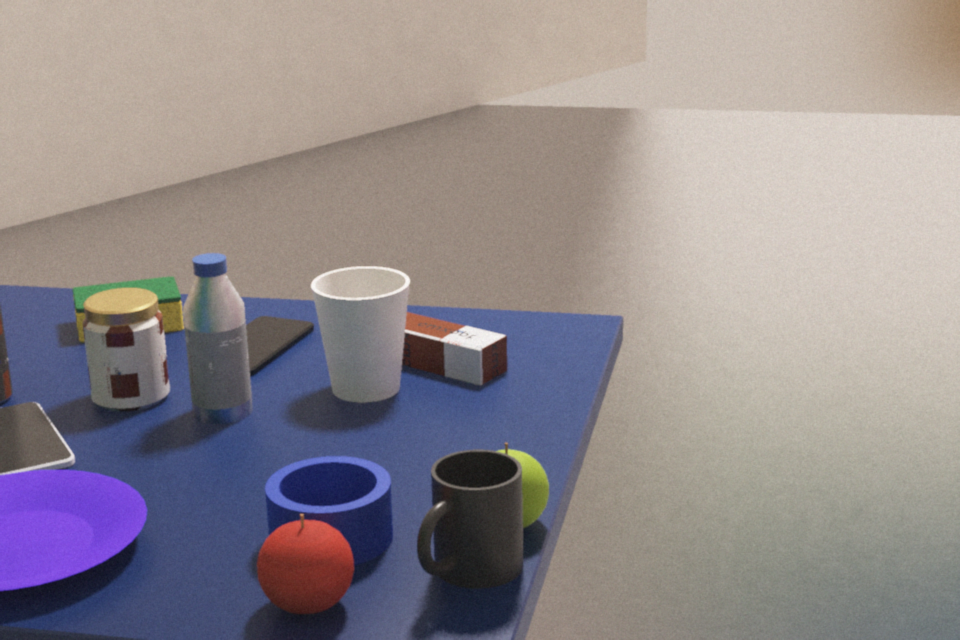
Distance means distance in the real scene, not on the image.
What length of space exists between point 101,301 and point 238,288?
251.7 cm

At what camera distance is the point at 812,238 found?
4246 mm

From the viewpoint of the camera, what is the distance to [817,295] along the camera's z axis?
383.0cm

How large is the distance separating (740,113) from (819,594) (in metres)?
3.304

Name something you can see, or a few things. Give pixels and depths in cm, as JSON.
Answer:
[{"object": "bottle", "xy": [216, 345], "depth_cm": 142.4}, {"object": "jar", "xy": [125, 349], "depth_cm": 145.6}]

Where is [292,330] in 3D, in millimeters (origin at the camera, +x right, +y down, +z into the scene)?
(-196, 11, 1649)

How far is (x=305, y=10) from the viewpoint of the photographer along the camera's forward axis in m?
5.124

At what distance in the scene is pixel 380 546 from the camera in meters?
1.215

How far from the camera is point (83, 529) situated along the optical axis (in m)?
1.258

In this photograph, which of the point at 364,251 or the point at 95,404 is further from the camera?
the point at 364,251

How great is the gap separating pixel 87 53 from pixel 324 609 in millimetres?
3724

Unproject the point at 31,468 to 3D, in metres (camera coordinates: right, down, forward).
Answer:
(-0.385, 0.128, 1.357)

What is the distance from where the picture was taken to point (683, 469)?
2.962m

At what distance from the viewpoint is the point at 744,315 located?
146.21 inches

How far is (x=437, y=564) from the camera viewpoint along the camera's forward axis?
114.5 centimetres

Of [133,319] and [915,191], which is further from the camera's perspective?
[915,191]

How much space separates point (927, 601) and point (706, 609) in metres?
0.352

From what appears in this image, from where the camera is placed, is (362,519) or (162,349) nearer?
(362,519)
